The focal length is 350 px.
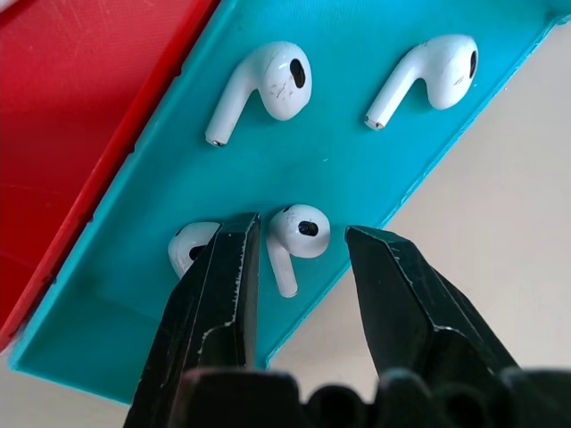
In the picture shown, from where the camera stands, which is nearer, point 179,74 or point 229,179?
point 179,74

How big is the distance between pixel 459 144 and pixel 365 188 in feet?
0.103

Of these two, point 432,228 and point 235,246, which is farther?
point 432,228

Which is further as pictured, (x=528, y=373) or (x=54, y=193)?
(x=54, y=193)

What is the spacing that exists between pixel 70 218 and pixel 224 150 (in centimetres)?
3.9

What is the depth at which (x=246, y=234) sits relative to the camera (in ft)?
0.295

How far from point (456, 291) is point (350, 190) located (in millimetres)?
46

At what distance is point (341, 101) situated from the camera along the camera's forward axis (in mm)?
97

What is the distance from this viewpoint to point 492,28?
3.84 inches

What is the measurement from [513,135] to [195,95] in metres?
0.095

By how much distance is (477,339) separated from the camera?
0.061 metres

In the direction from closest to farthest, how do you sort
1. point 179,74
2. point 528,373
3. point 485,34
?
point 528,373, point 179,74, point 485,34

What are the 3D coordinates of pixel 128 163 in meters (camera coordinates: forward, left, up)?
(0.078, 0.034, 0.011)

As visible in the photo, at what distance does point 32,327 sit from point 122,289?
28mm

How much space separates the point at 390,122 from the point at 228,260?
2.43 inches

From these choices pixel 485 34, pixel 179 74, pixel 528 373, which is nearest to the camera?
pixel 528 373

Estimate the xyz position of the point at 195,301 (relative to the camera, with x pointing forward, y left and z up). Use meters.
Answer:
(0.065, 0.016, -0.016)

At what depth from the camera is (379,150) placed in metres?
0.105

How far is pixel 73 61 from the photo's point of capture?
8.3 cm

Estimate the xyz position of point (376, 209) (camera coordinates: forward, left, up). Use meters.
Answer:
(0.111, -0.030, 0.001)

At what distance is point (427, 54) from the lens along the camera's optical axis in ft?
0.297

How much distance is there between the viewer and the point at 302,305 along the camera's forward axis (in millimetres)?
116

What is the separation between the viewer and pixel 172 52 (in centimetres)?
7.0
